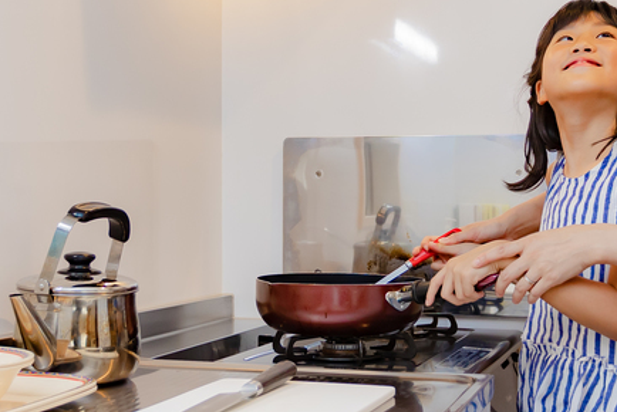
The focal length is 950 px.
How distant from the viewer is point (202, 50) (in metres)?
1.83

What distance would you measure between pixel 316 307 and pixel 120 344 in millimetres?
245

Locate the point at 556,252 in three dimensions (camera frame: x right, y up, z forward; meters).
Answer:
(0.27, -0.05, 1.00)

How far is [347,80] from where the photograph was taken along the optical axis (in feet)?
5.99

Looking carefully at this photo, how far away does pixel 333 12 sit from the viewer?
1.83 m

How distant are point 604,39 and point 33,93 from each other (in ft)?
2.48

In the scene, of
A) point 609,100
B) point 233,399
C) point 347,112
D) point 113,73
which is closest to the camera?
point 233,399

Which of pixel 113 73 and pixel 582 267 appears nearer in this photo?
pixel 582 267

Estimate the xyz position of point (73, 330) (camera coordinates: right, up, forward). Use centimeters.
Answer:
(-26, -13, 109)

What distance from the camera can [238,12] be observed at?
1906 millimetres

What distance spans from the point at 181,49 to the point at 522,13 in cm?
63

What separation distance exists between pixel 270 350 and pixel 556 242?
1.74ft

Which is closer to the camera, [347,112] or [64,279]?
[64,279]

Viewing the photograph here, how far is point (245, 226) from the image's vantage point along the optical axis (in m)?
1.92

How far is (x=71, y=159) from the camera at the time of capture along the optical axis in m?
1.40

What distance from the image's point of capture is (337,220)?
1.81m

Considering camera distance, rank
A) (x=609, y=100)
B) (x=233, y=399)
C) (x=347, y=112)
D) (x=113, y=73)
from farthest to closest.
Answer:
(x=347, y=112), (x=113, y=73), (x=609, y=100), (x=233, y=399)

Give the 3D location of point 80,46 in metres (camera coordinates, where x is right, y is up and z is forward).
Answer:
(-0.33, 0.24, 1.41)

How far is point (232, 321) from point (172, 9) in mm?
595

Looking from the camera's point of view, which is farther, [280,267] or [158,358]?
[280,267]

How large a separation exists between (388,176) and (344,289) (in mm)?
600

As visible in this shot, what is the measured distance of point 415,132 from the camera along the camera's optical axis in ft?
5.84

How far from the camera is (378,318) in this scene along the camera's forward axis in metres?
1.21
